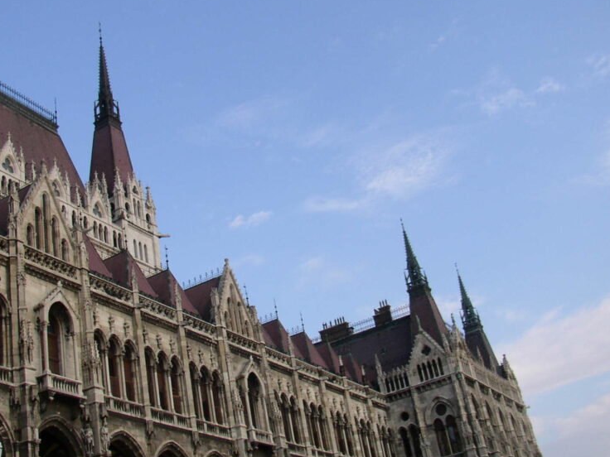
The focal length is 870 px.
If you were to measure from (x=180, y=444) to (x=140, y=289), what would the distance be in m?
7.46

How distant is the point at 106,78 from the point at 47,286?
38.3m

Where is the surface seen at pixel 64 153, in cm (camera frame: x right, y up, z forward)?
(-1531, 477, 5450)

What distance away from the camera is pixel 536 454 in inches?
2853

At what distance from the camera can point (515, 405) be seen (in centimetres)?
7201

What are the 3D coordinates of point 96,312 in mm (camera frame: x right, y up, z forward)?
(-8343, -3368, 34371)

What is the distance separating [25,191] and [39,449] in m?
10.3

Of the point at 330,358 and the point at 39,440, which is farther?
the point at 330,358

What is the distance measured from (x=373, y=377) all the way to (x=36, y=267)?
3575 cm

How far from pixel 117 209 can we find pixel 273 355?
15509 mm

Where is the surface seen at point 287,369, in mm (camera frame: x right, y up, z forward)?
(-999, -7871, 48239)

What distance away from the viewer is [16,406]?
27896 mm

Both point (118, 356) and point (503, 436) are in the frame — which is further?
point (503, 436)

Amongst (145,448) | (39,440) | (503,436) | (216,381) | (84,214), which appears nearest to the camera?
(39,440)

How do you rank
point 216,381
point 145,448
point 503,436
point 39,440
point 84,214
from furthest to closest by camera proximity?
point 503,436, point 84,214, point 216,381, point 145,448, point 39,440

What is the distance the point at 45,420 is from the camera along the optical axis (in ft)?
94.7

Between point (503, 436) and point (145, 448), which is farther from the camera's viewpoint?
point (503, 436)

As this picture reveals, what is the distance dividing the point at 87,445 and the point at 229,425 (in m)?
10.8

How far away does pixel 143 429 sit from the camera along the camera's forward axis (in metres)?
33.7

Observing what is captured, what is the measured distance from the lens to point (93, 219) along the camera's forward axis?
169 ft

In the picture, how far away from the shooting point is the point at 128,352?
35665 millimetres

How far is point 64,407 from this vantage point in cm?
3014

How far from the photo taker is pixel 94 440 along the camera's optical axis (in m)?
30.6
